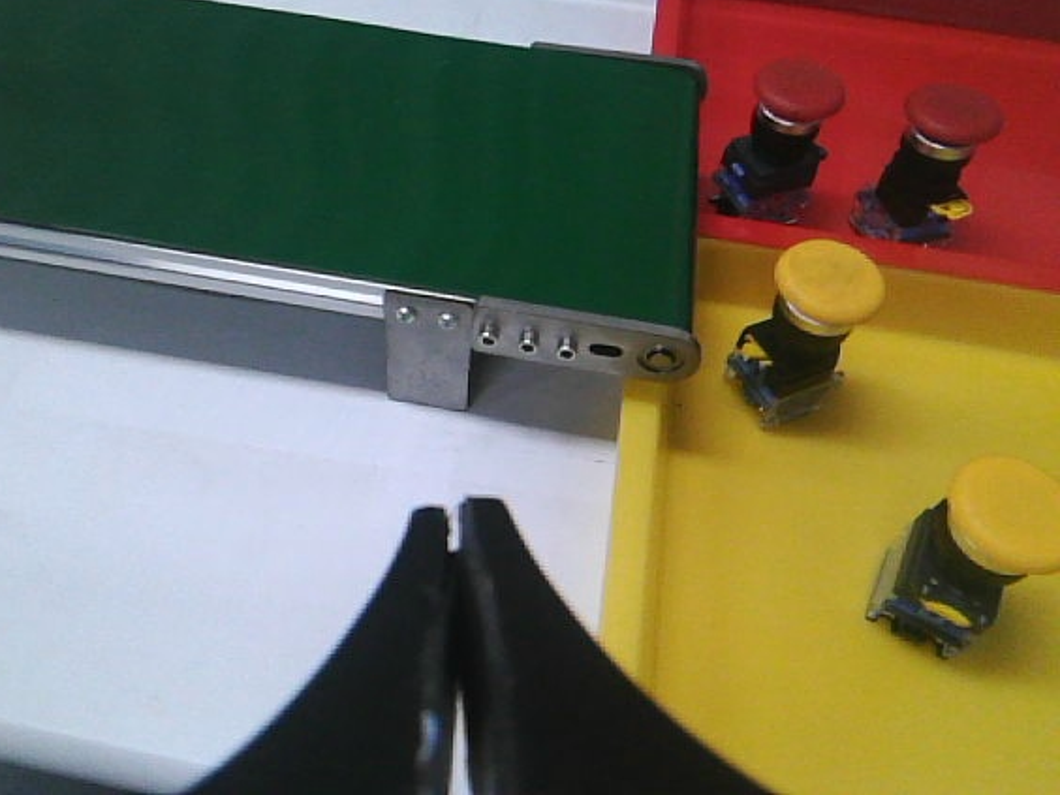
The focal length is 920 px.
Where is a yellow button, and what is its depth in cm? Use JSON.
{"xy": [1004, 502], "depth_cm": 27.4}
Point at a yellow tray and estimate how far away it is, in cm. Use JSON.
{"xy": [752, 532], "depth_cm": 34.9}
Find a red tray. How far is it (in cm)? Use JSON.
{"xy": [899, 23], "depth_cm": 55.0}
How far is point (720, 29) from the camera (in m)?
0.545
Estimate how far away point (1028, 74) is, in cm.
52.7
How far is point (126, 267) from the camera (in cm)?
34.5
